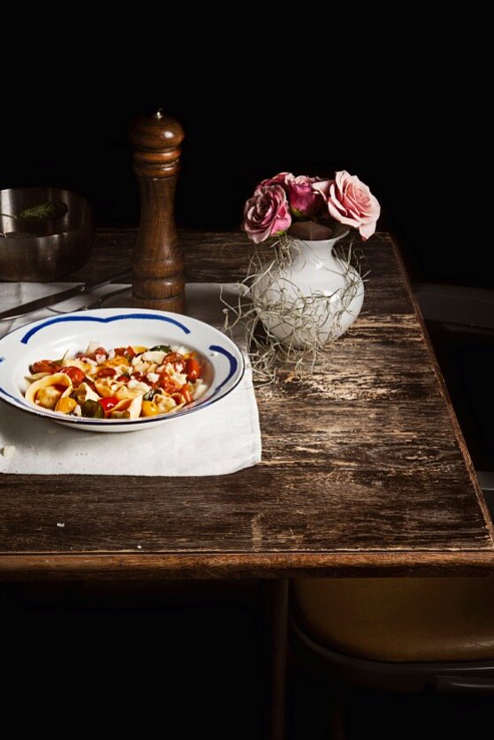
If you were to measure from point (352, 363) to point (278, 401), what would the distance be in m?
0.17

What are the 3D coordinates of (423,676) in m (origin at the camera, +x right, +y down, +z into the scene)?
(0.25, 0.44, 1.64)

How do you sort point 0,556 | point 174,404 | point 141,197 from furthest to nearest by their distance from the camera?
point 141,197 → point 174,404 → point 0,556

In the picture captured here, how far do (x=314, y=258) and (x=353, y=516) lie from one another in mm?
511

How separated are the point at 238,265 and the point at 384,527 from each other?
86cm

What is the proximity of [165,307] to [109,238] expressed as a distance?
441 millimetres

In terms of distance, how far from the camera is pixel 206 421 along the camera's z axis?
1517 mm

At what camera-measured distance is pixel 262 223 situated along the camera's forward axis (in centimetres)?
167

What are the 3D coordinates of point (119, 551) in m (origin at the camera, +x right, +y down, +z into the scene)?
(-0.14, 0.20, 1.27)

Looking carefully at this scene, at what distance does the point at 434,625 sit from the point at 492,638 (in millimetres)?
86

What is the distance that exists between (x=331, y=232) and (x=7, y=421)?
1.86ft

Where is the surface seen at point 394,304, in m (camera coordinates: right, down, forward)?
(0.25, -0.11, 1.93)

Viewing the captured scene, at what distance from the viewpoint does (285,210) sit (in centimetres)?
166

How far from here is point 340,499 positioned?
4.49ft

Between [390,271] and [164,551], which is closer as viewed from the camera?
[164,551]

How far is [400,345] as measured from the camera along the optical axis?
1775 millimetres

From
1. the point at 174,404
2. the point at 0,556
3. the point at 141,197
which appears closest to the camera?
the point at 0,556

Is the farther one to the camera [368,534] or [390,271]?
[390,271]

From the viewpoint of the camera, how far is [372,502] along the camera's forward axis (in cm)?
136

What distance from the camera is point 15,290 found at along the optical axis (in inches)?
75.5

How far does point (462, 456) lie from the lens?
4.80 ft

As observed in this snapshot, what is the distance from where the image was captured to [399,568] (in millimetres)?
1266

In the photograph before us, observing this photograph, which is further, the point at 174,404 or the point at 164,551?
the point at 174,404
